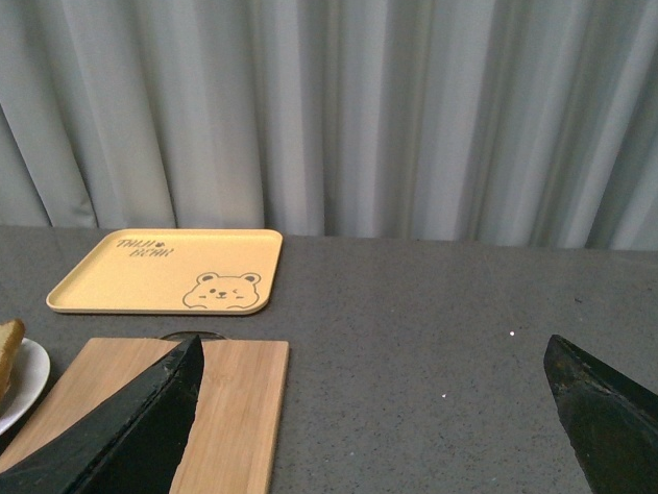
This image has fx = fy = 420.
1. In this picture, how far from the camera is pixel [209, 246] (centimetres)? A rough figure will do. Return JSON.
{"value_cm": 72}
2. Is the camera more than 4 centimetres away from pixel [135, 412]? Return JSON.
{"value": true}
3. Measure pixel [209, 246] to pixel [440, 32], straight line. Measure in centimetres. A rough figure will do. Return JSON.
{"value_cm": 50}
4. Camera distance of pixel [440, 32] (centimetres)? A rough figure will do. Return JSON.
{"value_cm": 61}
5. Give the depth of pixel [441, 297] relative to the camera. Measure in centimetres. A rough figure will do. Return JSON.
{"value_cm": 59}
